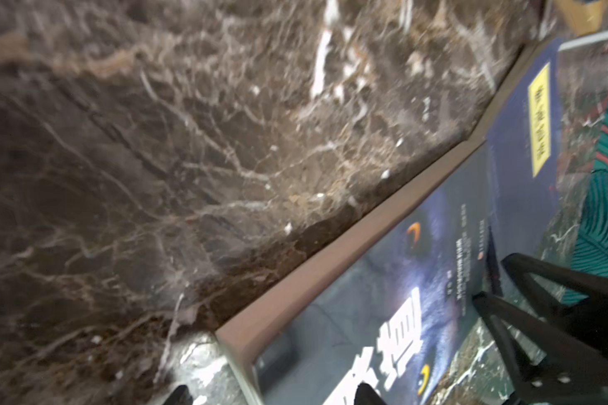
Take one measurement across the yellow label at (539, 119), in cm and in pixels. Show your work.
Physical span ≈ 8.6 cm
Opposite edges: (539, 73), (540, 169)
Span in pixels = √((540 − 539)² + (169 − 73)²) = 96 px
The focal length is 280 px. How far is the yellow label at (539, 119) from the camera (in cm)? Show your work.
Distance = focal length × physical span / span in pixels = 280 × 8.6 / 96 = 25.1 cm
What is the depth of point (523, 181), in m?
0.256
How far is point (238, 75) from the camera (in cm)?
9.7
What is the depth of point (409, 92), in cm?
15.5
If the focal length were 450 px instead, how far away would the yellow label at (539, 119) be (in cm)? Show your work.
Distance = focal length × physical span / span in pixels = 450 × 8.6 / 96 = 40.3 cm
